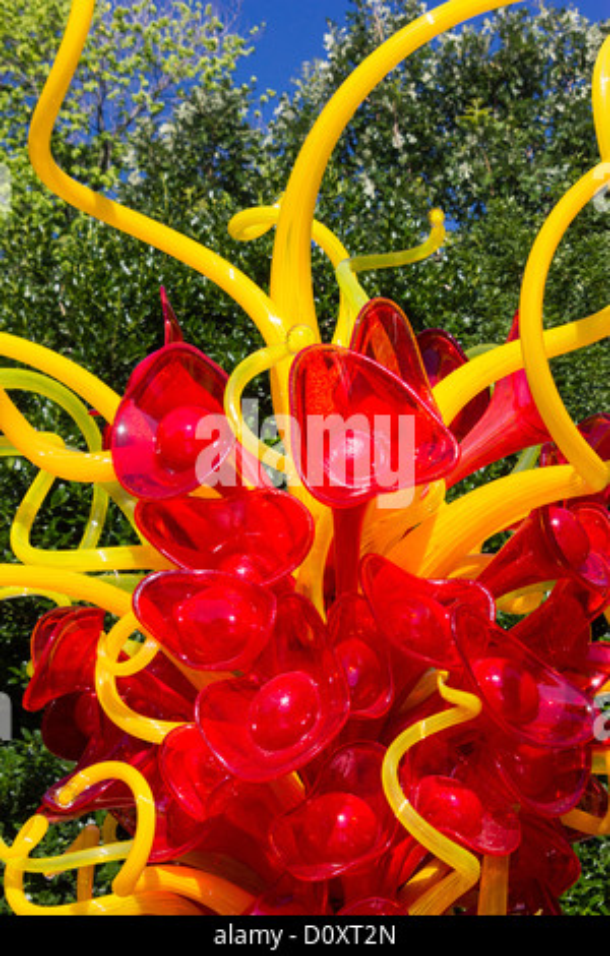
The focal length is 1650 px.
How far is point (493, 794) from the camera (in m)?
2.56
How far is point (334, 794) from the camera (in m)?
2.51
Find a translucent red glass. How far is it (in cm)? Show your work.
Position in the image: (279, 700)
Edges: (234, 773), (324, 625)
Apparent span = √((324 − 234)² + (773 − 625)²) = 173 px
Real span ≈ 26.0 cm
Depth = focal length × real span / apparent span = 1650 × 26.0 / 173 = 248.0 cm
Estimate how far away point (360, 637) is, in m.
2.60
